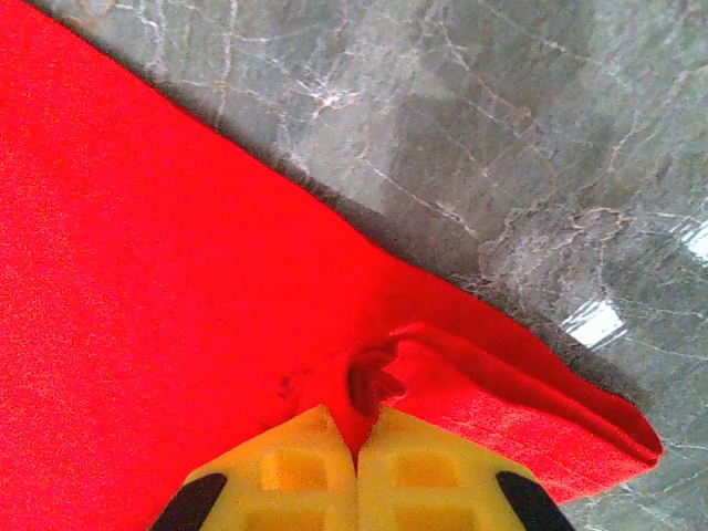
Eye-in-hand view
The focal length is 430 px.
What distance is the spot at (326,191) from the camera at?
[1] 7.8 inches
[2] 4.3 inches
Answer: 2
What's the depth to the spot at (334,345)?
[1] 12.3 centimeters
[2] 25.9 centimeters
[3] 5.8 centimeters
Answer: 1
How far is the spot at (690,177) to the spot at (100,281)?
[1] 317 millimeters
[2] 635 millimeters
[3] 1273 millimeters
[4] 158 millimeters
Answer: 4
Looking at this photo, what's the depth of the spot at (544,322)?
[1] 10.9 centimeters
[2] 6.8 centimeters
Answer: 1
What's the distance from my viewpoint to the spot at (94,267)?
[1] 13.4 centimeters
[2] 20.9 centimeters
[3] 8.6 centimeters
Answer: 1
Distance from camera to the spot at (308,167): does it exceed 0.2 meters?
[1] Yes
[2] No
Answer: 2
